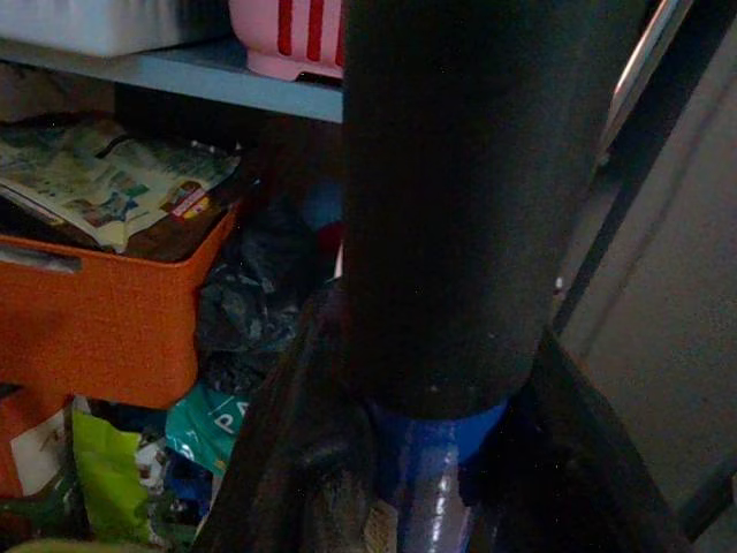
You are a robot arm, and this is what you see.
Of the spot at pixel column 42, row 340 and the spot at pixel column 251, row 62, nearest the camera position is the spot at pixel column 251, row 62.
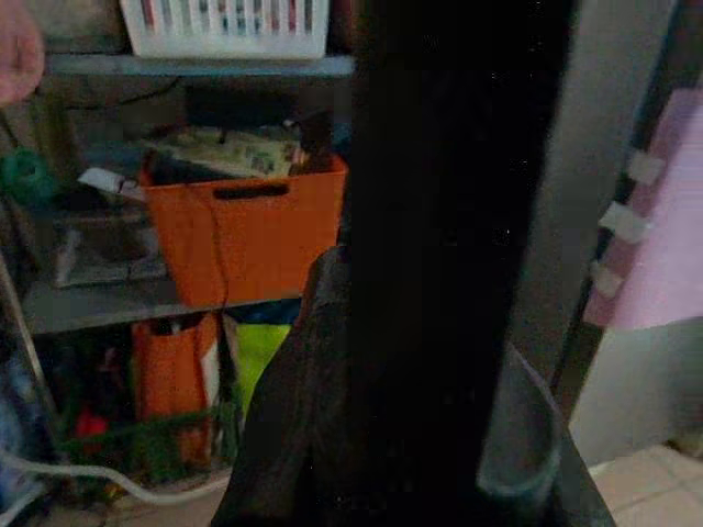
Of the spot at pixel column 163, row 161 and the spot at pixel column 579, row 351, nearest the camera position is the spot at pixel column 163, row 161.
